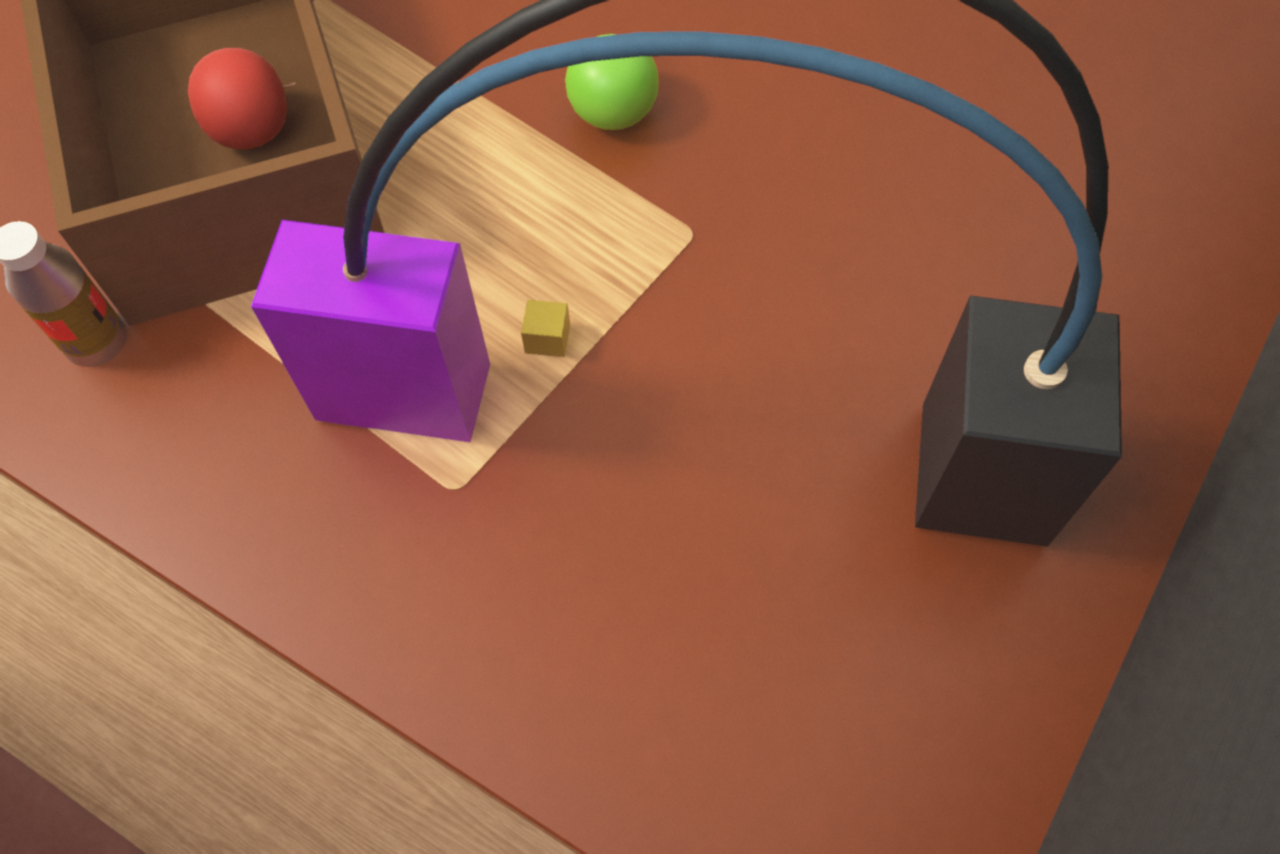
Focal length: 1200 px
Prompt: Find the distance between the block seen at [545, 328] and the camera.
Response: 852 mm.

Prompt: What's the z-distance of the bottle seen at [60, 297] from the camera?
Response: 806 mm, roughly.

Prompt: Looking at this photo, what's the depth of pixel [1130, 353]?
Response: I'd estimate 873 mm.

Prompt: Straight-line distance, the block seen at [545, 328] to the bottle seen at [60, 297]?
Response: It comes to 327 mm.

